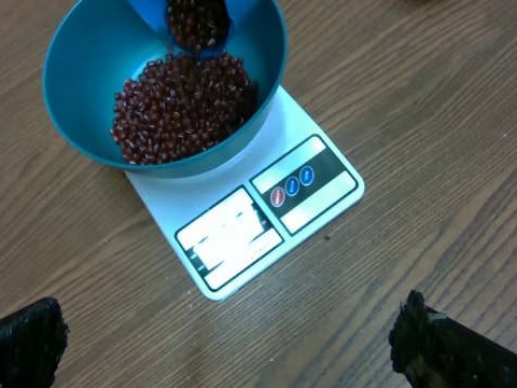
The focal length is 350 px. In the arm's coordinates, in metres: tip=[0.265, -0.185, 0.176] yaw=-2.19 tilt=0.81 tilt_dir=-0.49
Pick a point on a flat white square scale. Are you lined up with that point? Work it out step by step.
Flat white square scale: at (214, 237)
Going straight down, the gripper lands at: (266, 321)
Offset right in the image ≈ -0.038 m
Offset up in the image ≈ 0.062 m
Image right, in the arm's axes = (cos(yaw), sin(yaw)) = (cos(-2.19), sin(-2.19)) = (-0.580, -0.814)
Image up, in the arm's axes = (-sin(yaw), cos(yaw)) = (0.814, -0.580)
Move = offset right * image right + offset up * image up = -0.038 * (-0.580, -0.814) + 0.062 * (0.814, -0.580) = (0.073, -0.005) m
Target = tip + move = (0.265, -0.185) + (0.073, -0.005) = (0.338, -0.190) m
Distance to move = sqrt(0.073^2 + (-0.005)^2) = 0.073 m
Lined up (within 0.02 m)? 0.073 >= 0.02, so no
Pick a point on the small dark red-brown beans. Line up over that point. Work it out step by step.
Small dark red-brown beans: at (182, 108)
Going straight down, the gripper lands at: (266, 321)
Offset right in the image ≈ -0.058 m
Offset up in the image ≈ 0.154 m
Image right, in the arm's axes = (cos(yaw), sin(yaw)) = (cos(-2.19), sin(-2.19)) = (-0.580, -0.814)
Image up, in the arm's axes = (-sin(yaw), cos(yaw)) = (0.814, -0.580)
Move = offset right * image right + offset up * image up = -0.058 * (-0.580, -0.814) + 0.154 * (0.814, -0.580) = (0.159, -0.042) m
Target = tip + move = (0.265, -0.185) + (0.159, -0.042) = (0.424, -0.227) m
Distance to move = sqrt(0.159^2 + (-0.042)^2) = 0.164 m
Lined up before the move (within 0.02 m)? 0.164 >= 0.02, so no
